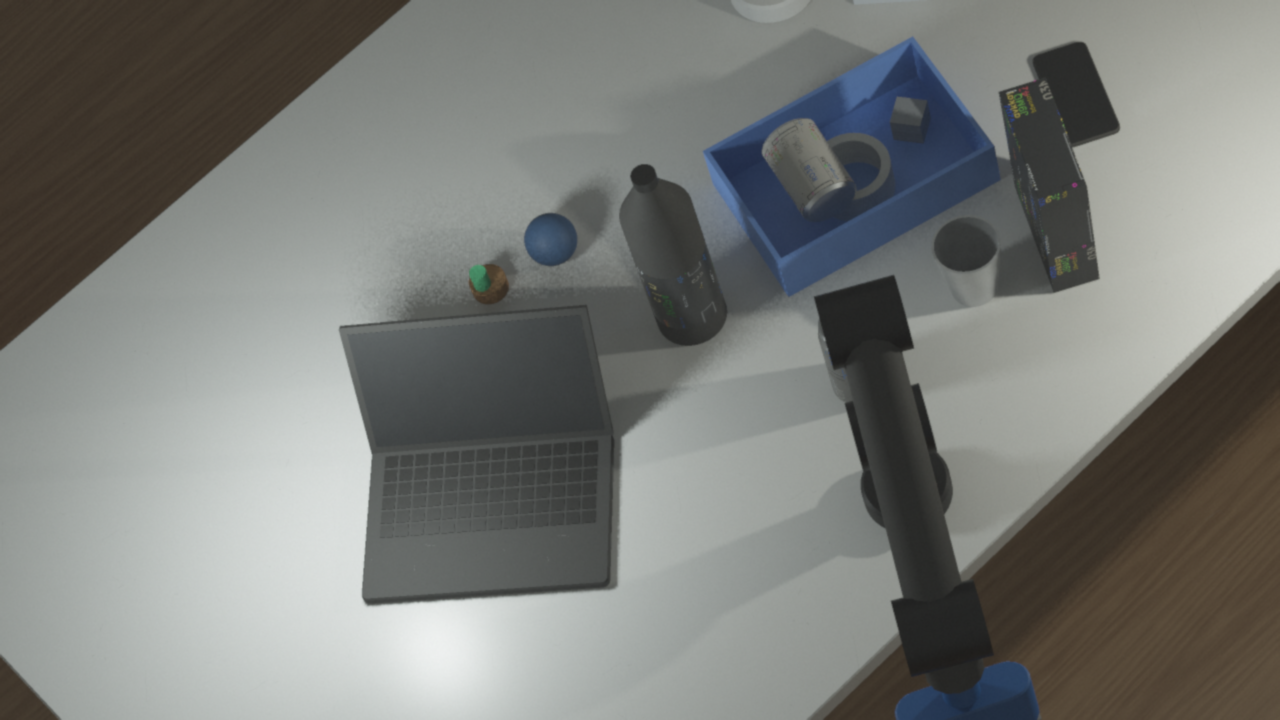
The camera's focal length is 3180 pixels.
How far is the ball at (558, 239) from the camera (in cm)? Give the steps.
Physical span ≈ 6.5 cm
Edges: (524, 239), (577, 239)
Span in pixels = 577 − 524 = 53 px
Depth = focal length × physical span / span in pixels = 3180 × 6.5 / 53 = 390.0 cm
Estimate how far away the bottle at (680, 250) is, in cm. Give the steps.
Physical span ≈ 8.7 cm
Edges: (635, 265), (705, 242)
Span in pixels = √((705 − 635)² + (265 − 242)²) = 74 px
Depth = focal length × physical span / span in pixels = 3180 × 8.7 / 74 = 373.9 cm
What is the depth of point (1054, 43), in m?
3.992
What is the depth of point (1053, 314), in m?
3.794
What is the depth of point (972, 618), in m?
3.185
